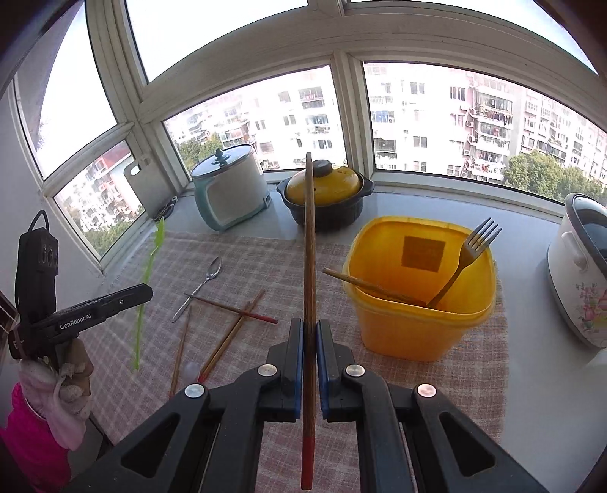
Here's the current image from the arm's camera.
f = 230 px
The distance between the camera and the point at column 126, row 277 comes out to 52.5 cm.
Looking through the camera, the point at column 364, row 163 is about 50.8 cm away.
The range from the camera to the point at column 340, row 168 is 43.0 cm.
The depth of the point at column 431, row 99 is 35.5 cm.
